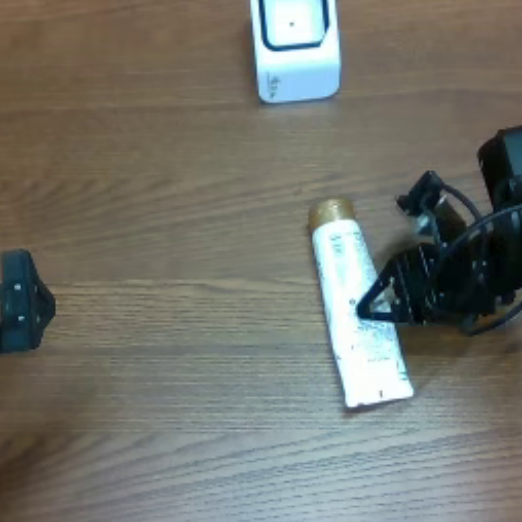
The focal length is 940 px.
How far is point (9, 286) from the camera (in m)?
0.61
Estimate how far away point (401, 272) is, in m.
0.83
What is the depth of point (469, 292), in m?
0.82
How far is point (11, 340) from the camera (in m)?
0.61
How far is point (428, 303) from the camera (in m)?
0.81
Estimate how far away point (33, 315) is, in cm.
61.3
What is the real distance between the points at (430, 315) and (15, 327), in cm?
37.0
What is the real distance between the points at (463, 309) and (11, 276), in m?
0.41
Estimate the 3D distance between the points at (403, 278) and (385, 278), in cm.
2.6
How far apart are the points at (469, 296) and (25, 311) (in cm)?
39.9
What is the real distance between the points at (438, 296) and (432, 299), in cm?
0.9
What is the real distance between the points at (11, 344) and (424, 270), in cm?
37.3
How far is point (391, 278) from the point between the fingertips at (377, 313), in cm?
6.7
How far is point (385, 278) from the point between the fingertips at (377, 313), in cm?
6.7
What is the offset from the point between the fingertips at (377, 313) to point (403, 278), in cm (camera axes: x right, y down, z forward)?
1.2, -3.2, -8.2
